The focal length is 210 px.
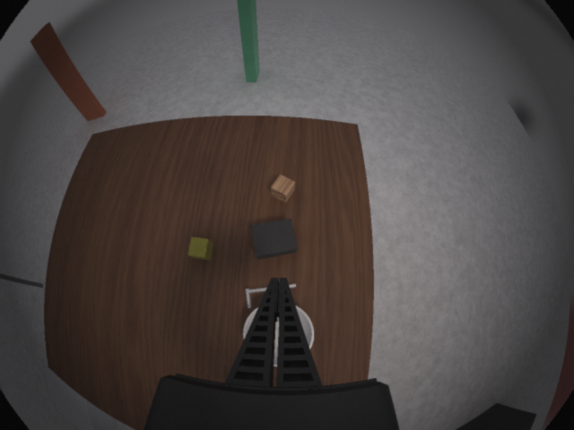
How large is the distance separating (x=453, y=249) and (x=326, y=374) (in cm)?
125.5

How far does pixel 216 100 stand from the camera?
1.377 metres

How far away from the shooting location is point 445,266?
987mm

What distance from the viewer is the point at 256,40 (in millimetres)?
1175

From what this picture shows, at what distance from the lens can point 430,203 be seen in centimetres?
112.8

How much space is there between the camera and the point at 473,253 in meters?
1.016

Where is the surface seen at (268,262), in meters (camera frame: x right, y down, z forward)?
(-0.030, 0.076, 0.330)

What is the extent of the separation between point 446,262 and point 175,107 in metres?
2.239

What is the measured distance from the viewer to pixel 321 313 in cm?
30.3

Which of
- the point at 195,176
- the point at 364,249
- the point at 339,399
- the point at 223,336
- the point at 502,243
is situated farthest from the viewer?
the point at 502,243

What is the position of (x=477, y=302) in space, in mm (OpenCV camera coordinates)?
(1281, 588, 896)

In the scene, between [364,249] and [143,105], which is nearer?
[364,249]

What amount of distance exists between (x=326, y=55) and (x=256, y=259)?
223.2 cm

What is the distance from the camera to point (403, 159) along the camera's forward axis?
1238mm

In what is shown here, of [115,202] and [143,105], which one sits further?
[143,105]

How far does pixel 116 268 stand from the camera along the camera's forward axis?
12.13 inches

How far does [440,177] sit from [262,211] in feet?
4.774
